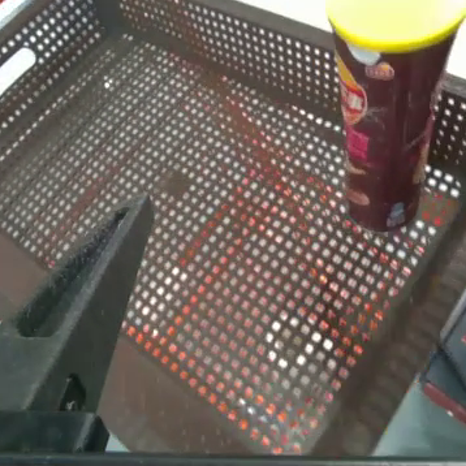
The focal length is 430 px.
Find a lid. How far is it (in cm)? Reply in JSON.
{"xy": [383, 24], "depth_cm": 18.8}
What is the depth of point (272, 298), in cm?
36.5
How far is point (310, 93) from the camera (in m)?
0.43
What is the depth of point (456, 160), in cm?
37.4
